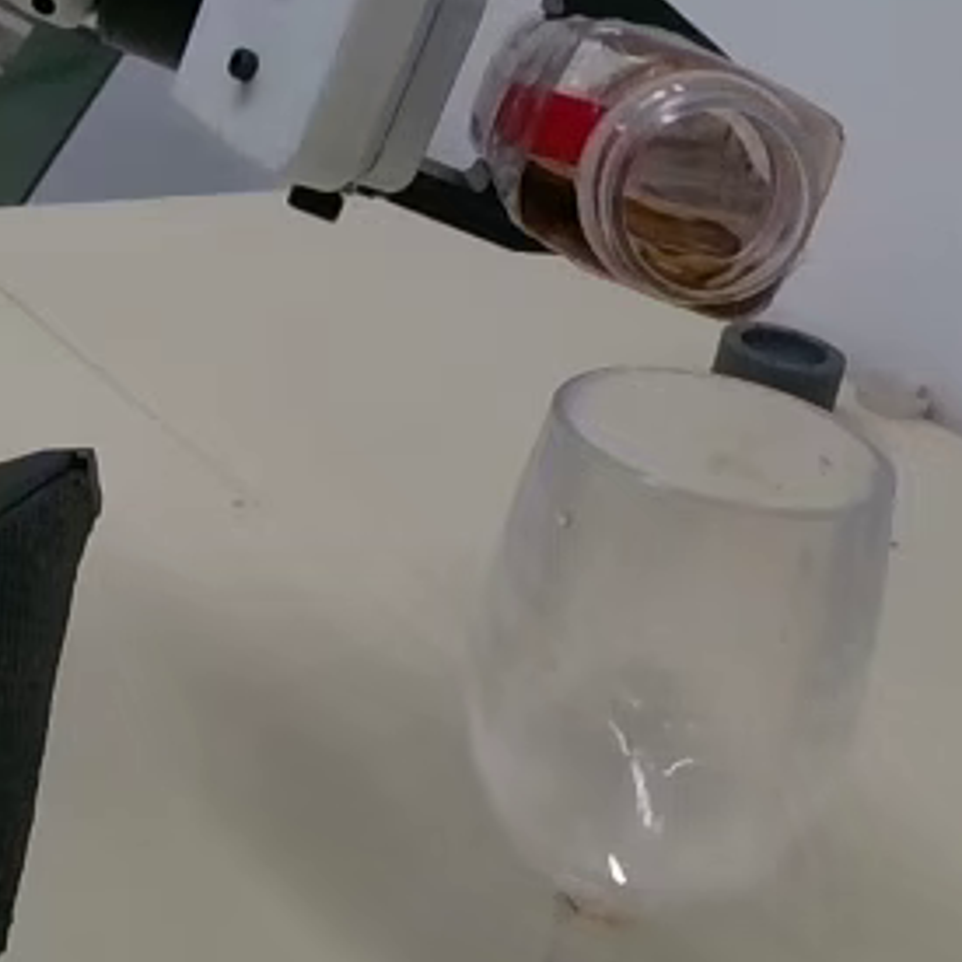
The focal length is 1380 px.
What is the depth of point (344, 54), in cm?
21.6
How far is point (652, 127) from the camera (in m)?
0.233
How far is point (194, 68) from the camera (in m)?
0.237
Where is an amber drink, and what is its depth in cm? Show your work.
Position in the image: (690, 215)
Edge pixels: (593, 271), (700, 47)
Apparent span = √((700 − 593)² + (271 − 47)²) = 248 px
True span ≈ 4.4 cm
Depth = focal length × true span ÷ apparent span = 1380 × 4.4 ÷ 248 = 24.5 cm
